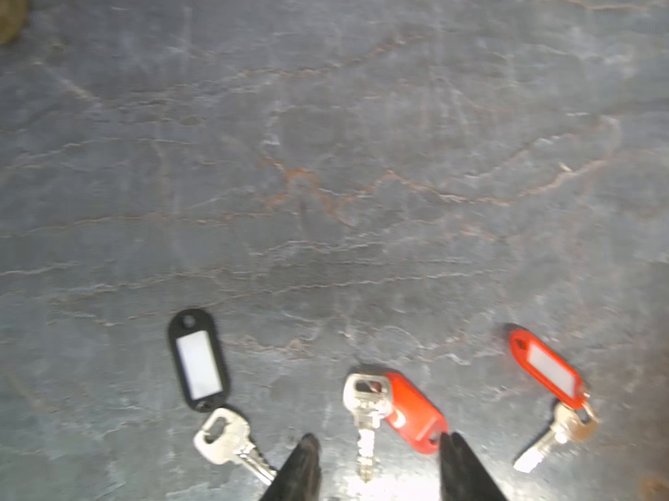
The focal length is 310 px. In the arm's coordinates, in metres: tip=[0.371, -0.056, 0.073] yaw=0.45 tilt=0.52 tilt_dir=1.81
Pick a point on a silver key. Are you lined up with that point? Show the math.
Silver key: at (369, 388)
Spot straight below the gripper: (365, 382)
Offset right in the image ≈ 0.002 m
Offset up in the image ≈ -0.004 m
Image right, in the arm's axes = (cos(yaw), sin(yaw)) = (cos(0.45), sin(0.45)) = (0.900, 0.435)
Image up, in the arm's axes = (-sin(yaw), cos(yaw)) = (-0.435, 0.900)
Move = offset right × image right + offset up × image up = 0.002 × (0.900, 0.435) + (-0.004) × (-0.435, 0.900) = (0.004, -0.003) m
Goal = tip + move = (0.371, -0.056) + (0.004, -0.003) = (0.375, -0.059) m
Length of the move = √(0.004² + (-0.003)²) = 0.005 m
Lined up (within 0.02 m)? 0.005 < 0.02, so yes
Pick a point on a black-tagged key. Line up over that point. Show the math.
Black-tagged key: at (194, 343)
Spot straight below the gripper: (365, 382)
Offset right in the image ≈ -0.085 m
Offset up in the image ≈ 0.020 m
Image right, in the arm's axes = (cos(yaw), sin(yaw)) = (cos(0.45), sin(0.45)) = (0.900, 0.435)
Image up, in the arm's axes = (-sin(yaw), cos(yaw)) = (-0.435, 0.900)
Move = offset right × image right + offset up × image up = -0.085 × (0.900, 0.435) + 0.020 × (-0.435, 0.900) = (-0.085, -0.019) m
Goal = tip + move = (0.371, -0.056) + (-0.085, -0.019) = (0.286, -0.075) m
Length of the move = √((-0.085)² + (-0.019)²) = 0.087 m
Lined up already (within 0.02 m)? 0.087 ≥ 0.02, so no
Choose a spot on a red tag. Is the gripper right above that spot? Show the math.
Red tag: at (543, 364)
Spot straight below the gripper: (365, 382)
Offset right in the image ≈ 0.094 m
Offset up in the image ≈ 0.007 m
Image right, in the arm's axes = (cos(yaw), sin(yaw)) = (cos(0.45), sin(0.45)) = (0.900, 0.435)
Image up, in the arm's axes = (-sin(yaw), cos(yaw)) = (-0.435, 0.900)
Move = offset right × image right + offset up × image up = 0.094 × (0.900, 0.435) + 0.007 × (-0.435, 0.900) = (0.082, 0.047) m
Goal = tip + move = (0.371, -0.056) + (0.082, 0.047) = (0.453, -0.009) m
Length of the move = √(0.082² + 0.047²) = 0.095 m
Lined up (within 0.02 m)? 0.095 ≥ 0.02, so no
